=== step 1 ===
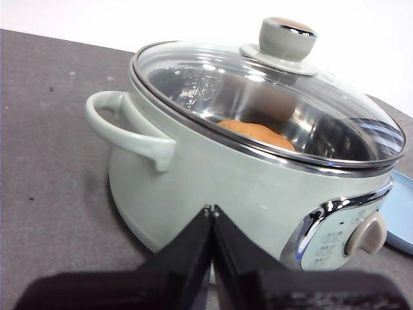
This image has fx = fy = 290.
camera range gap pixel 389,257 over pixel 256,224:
15.1 cm.
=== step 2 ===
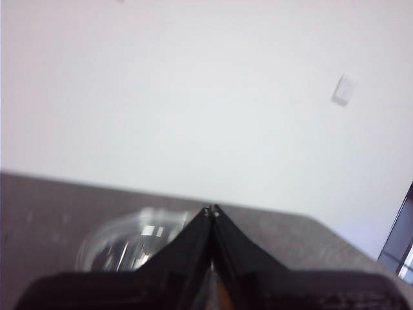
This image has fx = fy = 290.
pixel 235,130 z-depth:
97.2 cm.
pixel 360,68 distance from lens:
112.4 cm.
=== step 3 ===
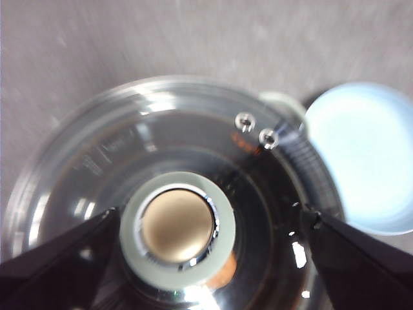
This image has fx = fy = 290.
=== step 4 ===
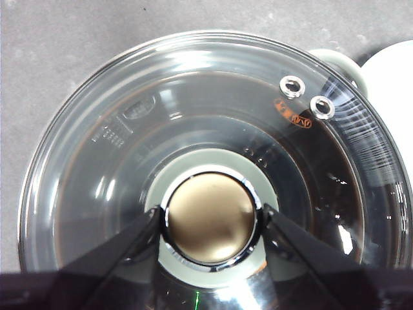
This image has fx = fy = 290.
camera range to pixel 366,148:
18.0 cm.
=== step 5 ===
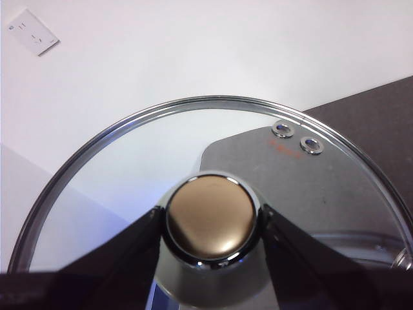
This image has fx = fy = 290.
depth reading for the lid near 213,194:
12.3 cm.
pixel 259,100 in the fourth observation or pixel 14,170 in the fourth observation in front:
Pixel 259,100 in the fourth observation.
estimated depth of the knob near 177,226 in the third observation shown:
16.2 cm.
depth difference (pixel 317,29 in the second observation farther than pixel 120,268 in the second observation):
63.1 cm.
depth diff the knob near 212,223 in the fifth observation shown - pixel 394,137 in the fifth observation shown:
-51.5 cm.
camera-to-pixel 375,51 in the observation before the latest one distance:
35.6 cm.
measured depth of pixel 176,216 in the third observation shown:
16.4 cm.
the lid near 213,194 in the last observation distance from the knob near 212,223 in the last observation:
1.2 cm.
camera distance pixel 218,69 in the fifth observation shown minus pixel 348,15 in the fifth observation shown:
11.9 cm.
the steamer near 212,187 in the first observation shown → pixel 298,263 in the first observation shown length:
8.8 cm.
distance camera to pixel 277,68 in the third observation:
42.5 cm.
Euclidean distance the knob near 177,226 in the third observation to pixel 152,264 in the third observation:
2.6 cm.
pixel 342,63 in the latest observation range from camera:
70.7 cm.
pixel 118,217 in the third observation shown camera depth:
12.8 cm.
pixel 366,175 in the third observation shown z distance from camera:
38.1 cm.
